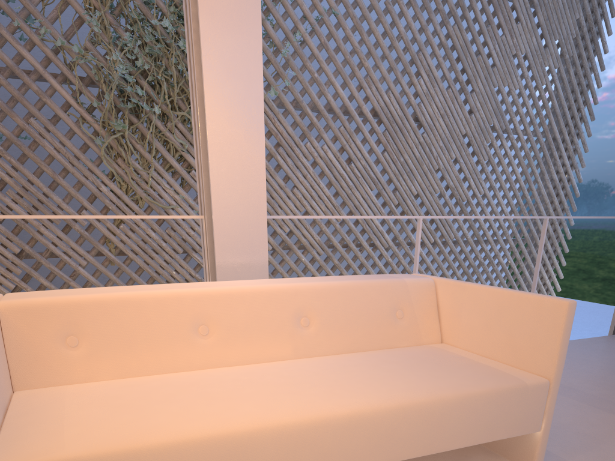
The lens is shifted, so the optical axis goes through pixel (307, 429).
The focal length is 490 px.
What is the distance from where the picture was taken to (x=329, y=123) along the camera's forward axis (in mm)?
2942

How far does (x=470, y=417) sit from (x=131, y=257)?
2.35m

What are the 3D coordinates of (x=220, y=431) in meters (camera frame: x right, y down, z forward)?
(-0.13, 0.00, 0.71)

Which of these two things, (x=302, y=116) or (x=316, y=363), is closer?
(x=316, y=363)

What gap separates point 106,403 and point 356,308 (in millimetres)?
590

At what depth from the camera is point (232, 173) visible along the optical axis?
4.15 ft

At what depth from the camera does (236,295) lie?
39.9 inches

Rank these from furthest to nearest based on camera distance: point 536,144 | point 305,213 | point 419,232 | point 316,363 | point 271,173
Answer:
point 536,144
point 305,213
point 271,173
point 419,232
point 316,363

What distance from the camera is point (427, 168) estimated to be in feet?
11.1

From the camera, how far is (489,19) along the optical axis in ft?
10.6

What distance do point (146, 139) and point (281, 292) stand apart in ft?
6.46

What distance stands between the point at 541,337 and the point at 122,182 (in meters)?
2.36

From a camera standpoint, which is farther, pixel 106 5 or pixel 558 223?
pixel 558 223

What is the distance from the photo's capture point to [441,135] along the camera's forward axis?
3.35 meters

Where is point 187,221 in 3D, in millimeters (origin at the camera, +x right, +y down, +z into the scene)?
(-664, -1152, 2737)

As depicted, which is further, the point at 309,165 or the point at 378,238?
the point at 378,238

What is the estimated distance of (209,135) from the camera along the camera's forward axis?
1.22 metres

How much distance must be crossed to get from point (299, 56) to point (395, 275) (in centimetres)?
228

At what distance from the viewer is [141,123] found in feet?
8.10

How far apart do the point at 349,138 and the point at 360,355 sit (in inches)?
100

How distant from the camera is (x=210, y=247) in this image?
139 centimetres

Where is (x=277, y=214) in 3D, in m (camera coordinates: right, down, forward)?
(-0.18, -1.29, 2.98)

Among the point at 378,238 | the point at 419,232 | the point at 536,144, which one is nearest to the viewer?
the point at 419,232
